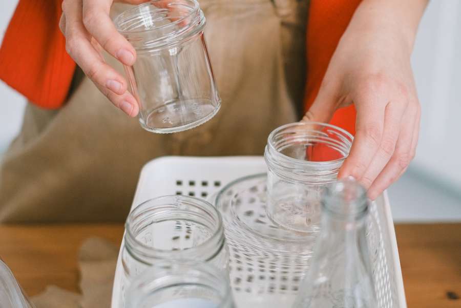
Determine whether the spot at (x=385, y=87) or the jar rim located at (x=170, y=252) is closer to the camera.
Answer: jar rim located at (x=170, y=252)
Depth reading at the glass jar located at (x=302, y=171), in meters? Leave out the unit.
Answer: 0.585
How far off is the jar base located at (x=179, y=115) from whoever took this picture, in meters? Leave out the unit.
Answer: 0.653
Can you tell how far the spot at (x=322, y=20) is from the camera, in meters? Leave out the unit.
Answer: 0.756
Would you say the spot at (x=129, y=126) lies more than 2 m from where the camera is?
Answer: nope
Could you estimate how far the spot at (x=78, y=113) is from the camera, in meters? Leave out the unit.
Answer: 0.842
